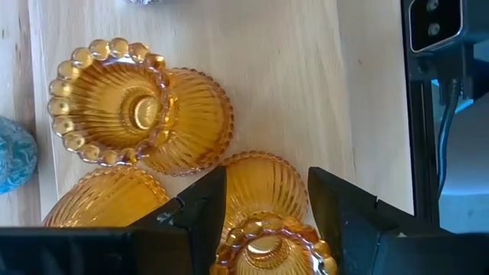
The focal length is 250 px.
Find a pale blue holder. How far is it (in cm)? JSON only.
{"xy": [17, 142], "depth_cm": 18.0}
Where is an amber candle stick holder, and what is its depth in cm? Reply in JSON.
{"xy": [136, 110], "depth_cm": 8.1}
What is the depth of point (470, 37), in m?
0.166
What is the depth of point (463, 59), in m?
0.174
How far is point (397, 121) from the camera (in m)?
0.218
